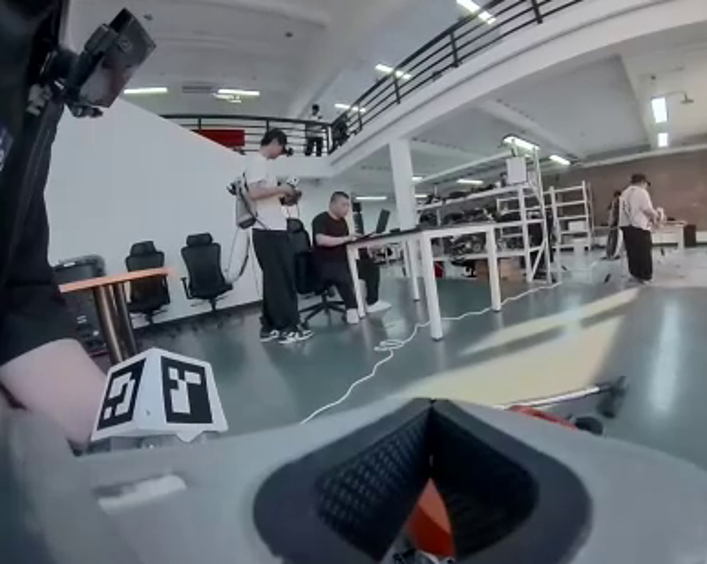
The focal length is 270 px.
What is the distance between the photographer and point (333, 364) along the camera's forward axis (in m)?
1.711

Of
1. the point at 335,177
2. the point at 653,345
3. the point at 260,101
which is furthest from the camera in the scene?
the point at 260,101

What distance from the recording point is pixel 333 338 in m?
2.183

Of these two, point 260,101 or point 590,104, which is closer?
point 590,104

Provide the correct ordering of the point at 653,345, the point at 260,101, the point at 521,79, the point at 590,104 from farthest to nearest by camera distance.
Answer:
the point at 260,101 → the point at 590,104 → the point at 521,79 → the point at 653,345

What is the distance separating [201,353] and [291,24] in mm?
6475

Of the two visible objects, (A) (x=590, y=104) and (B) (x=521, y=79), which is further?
(A) (x=590, y=104)

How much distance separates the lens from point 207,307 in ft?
12.300

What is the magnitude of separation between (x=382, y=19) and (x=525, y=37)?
3.128m

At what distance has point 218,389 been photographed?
1.616 metres

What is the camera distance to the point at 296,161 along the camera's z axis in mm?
5514

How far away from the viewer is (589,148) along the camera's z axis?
14.509 ft

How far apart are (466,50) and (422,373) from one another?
13.320 ft

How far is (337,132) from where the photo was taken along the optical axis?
570.7cm

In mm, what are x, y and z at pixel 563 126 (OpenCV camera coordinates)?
(3712, -2901, 3615)

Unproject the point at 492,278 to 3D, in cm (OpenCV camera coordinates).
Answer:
(108.6, -1.7, 199.3)

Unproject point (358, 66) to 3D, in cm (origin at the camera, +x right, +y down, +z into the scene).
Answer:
(-15.7, -521.3, 573.6)

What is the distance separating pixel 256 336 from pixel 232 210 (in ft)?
7.094

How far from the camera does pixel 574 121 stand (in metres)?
3.364

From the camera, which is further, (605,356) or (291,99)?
(291,99)

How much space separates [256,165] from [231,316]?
2343mm

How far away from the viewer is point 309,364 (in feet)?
5.836

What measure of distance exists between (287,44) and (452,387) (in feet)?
24.892
